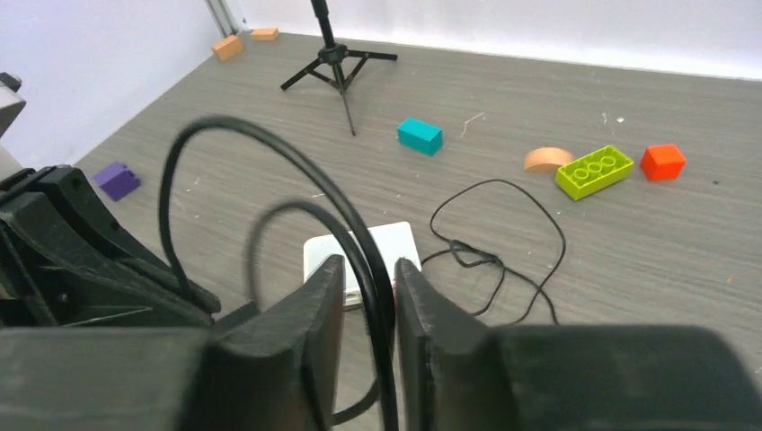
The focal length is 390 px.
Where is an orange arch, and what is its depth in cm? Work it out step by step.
Position in the image: (548, 159)
Edges: (524, 159), (573, 159)
Size in pixels = 573 - 524 = 49 px
Real size ≈ 4.9 cm
Distance = focal length * real size / size in pixels = 390 * 4.9 / 49 = 39.0 cm
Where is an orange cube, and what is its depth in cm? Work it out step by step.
Position in the image: (663, 162)
Edges: (661, 144), (665, 181)
Size in pixels = sqrt((665 - 661)^2 + (181 - 144)^2) = 37 px
Real size ≈ 3.6 cm
Distance = focal length * real size / size in pixels = 390 * 3.6 / 37 = 37.9 cm
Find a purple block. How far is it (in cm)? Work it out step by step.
Position in the image: (117, 180)
Edges: (107, 166), (126, 194)
Size in pixels = sqrt((126 - 107)^2 + (194 - 166)^2) = 34 px
Real size ≈ 4.4 cm
Distance = focal length * real size / size in pixels = 390 * 4.4 / 34 = 50.5 cm
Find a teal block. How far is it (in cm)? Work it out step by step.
Position in the image: (420, 136)
Edges: (397, 127), (442, 145)
Size in pixels = sqrt((442 - 397)^2 + (145 - 127)^2) = 48 px
Real size ≈ 5.8 cm
Distance = focal length * real size / size in pixels = 390 * 5.8 / 48 = 47.1 cm
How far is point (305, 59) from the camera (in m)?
0.668
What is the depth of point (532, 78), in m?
0.521
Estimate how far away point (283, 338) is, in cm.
7.2
